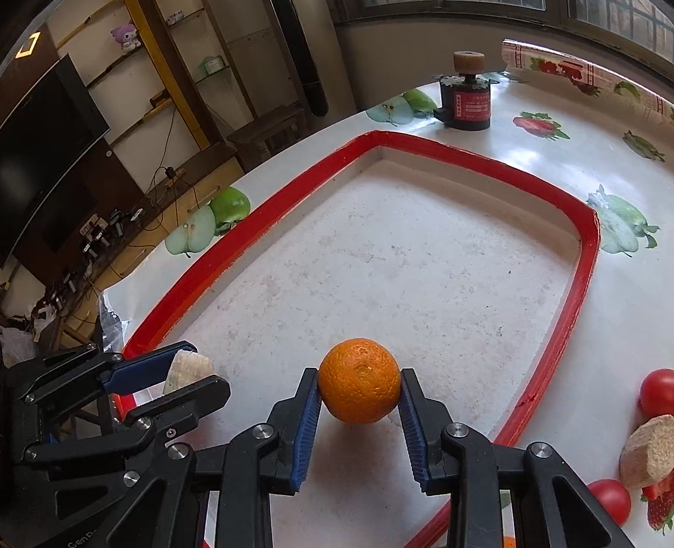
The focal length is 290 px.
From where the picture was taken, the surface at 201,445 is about 0.137 m away.
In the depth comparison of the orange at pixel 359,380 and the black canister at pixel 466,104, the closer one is the orange.
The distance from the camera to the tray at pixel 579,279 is 0.121 m.
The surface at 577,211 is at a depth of 0.140 m.
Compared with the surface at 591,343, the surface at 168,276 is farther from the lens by 0.125 m.
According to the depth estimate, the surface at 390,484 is 0.105 m from the camera.
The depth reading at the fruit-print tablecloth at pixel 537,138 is 0.238 m.
